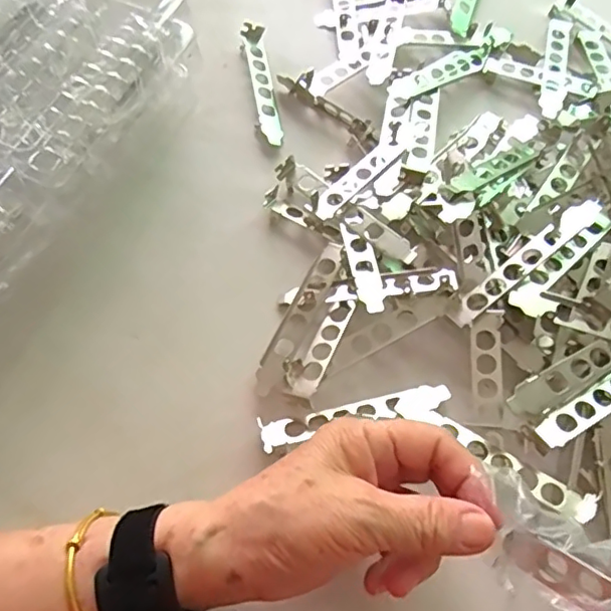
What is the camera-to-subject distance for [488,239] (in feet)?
1.306

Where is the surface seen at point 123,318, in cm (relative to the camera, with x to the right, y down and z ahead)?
(-12.5, 0.9, 39.0)

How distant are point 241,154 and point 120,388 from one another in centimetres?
20.4

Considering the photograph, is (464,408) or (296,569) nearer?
(296,569)

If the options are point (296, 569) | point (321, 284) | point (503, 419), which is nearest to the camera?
point (296, 569)

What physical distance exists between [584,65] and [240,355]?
0.382 meters

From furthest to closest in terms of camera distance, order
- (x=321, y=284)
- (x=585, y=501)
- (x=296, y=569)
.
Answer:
(x=321, y=284) → (x=585, y=501) → (x=296, y=569)

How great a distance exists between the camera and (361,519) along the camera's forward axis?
0.247m

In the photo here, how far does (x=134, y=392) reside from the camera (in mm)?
376

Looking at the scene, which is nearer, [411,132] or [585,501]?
[585,501]

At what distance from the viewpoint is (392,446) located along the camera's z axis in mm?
281

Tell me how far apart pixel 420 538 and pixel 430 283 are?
171 millimetres

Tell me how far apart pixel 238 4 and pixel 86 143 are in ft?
0.772

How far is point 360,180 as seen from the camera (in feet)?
1.361

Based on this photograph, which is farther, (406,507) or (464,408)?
(464,408)

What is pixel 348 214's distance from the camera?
40.8cm

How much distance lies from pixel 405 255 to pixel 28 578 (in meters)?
0.281

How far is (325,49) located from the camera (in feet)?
1.597

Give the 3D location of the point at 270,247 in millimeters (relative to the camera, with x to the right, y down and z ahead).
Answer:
(-25, -42, 415)

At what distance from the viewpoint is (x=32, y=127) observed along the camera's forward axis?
36.3 cm

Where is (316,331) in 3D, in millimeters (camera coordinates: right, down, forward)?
(7, 17, 377)

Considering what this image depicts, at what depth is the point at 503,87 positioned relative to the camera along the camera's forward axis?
1.572 ft

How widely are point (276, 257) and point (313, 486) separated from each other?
194 millimetres
